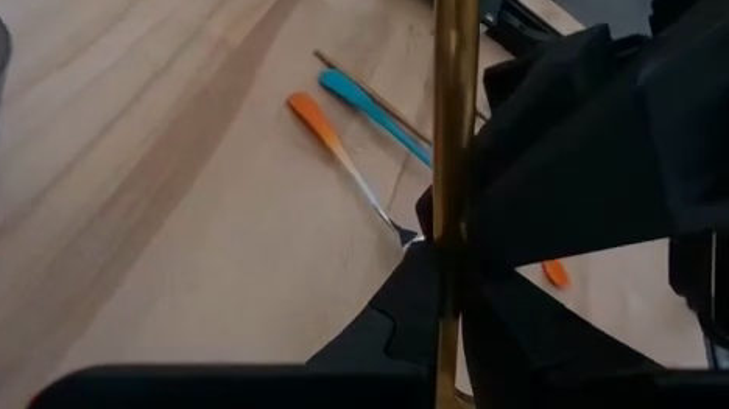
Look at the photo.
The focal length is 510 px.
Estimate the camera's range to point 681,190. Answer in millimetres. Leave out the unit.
88
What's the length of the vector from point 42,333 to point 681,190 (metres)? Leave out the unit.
0.237
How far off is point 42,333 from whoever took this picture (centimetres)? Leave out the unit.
21.9
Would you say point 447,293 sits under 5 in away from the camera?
Yep.
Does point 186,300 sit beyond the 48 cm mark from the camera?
Nope.
